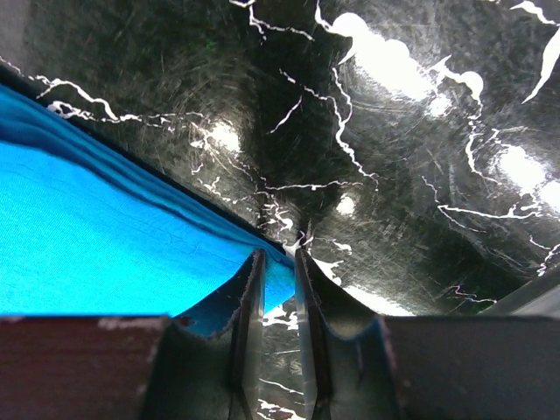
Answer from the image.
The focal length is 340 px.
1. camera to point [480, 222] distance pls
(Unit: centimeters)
13.9 cm or so.
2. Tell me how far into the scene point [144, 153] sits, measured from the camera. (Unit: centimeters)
Approximately 12.6 cm.
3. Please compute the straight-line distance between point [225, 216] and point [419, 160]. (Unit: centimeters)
Around 7.8 cm, point to point.
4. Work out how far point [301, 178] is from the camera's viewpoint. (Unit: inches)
5.1 in or so.
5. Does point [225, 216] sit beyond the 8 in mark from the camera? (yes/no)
No
